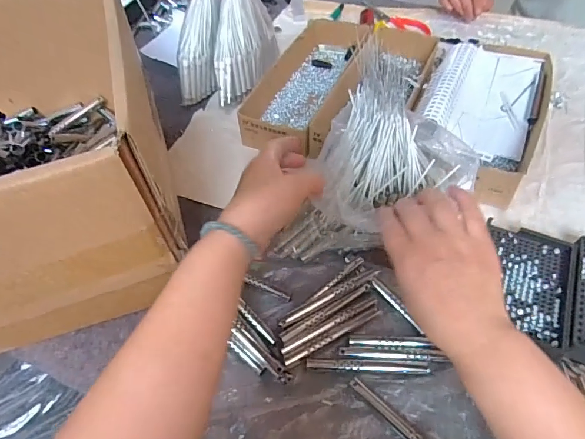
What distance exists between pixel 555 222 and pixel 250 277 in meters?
0.363

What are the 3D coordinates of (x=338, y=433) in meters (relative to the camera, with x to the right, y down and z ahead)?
(0.039, 0.181, 0.334)

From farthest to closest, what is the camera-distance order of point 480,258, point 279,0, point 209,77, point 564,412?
point 279,0 > point 209,77 > point 480,258 > point 564,412

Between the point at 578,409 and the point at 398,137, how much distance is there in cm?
27.7

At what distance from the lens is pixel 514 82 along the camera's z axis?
1.931ft

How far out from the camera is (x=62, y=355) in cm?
39.3

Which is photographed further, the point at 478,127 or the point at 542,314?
the point at 478,127

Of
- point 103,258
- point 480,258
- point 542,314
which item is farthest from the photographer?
point 542,314

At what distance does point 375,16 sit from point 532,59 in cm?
32.3

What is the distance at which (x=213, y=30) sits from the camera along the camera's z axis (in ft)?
1.999

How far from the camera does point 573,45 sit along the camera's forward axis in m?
0.713

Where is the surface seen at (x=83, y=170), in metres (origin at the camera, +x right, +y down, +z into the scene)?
(-0.133, -0.031, 0.253)

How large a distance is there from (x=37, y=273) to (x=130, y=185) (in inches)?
4.56

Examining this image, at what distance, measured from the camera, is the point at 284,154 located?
1.264 feet

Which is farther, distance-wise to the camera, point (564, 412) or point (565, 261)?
point (565, 261)

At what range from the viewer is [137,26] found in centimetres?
80.7

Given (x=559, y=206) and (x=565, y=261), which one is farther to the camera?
(x=559, y=206)

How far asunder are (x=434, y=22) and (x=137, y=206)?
75.6 centimetres

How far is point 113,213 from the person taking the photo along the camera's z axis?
0.296m

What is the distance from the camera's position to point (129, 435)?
23.3cm

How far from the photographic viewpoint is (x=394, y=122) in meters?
0.418

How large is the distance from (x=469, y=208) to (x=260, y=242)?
6.51 inches

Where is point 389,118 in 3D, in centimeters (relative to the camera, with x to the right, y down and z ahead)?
(10.3, -10.7, 41.9)
